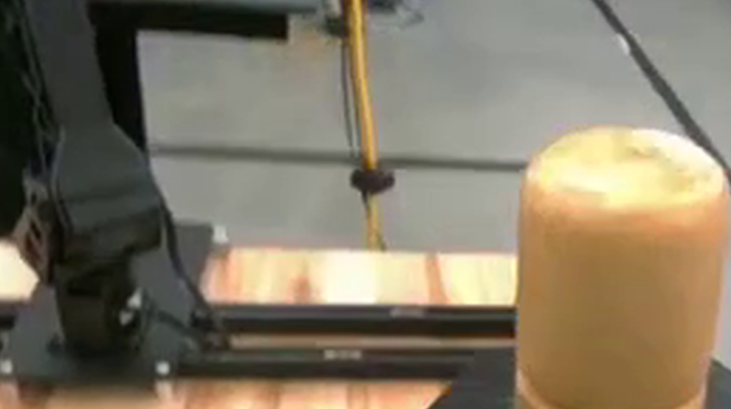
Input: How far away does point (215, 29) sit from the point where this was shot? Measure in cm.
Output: 108.1
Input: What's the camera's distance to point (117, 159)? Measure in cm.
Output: 64.4
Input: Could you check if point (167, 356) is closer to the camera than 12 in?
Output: no
